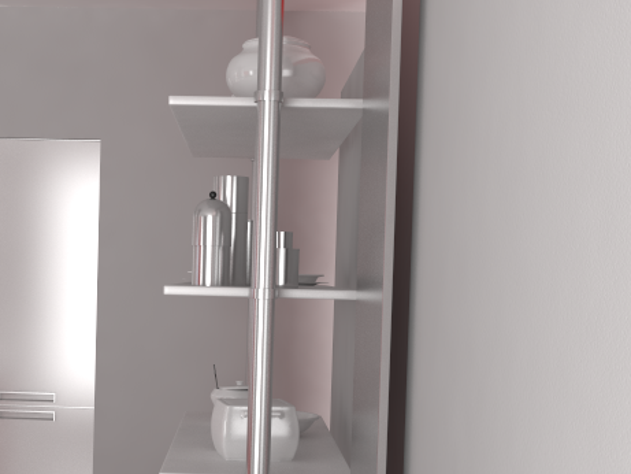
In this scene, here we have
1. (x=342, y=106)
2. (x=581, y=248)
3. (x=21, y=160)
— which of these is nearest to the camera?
(x=581, y=248)

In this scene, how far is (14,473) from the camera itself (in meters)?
5.18

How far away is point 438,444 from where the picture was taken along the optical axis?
7.34ft

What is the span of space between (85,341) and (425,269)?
3010mm

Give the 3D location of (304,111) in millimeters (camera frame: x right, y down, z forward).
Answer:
(-33, -341, 3378)

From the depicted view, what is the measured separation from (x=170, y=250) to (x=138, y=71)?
30.7 inches

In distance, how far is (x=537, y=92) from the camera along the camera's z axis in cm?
160

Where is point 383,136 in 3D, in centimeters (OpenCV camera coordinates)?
(14, -22, 269)

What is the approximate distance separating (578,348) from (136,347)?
404cm

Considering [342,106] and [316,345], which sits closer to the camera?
[342,106]

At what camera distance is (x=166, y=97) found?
17.3 ft

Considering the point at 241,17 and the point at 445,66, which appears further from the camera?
the point at 241,17

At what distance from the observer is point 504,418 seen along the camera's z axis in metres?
1.70

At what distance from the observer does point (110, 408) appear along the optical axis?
5.22 meters

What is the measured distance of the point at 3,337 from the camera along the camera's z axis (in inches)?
205

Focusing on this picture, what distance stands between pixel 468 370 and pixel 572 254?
0.62 metres

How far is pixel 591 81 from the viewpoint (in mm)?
1355

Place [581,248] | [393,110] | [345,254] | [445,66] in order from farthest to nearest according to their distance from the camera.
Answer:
[345,254]
[393,110]
[445,66]
[581,248]

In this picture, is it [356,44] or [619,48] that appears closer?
[619,48]

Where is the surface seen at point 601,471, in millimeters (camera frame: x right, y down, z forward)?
(286, 237, 1249)

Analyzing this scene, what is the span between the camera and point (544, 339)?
1506mm

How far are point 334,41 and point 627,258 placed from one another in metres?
4.21

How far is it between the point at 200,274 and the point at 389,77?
106 cm
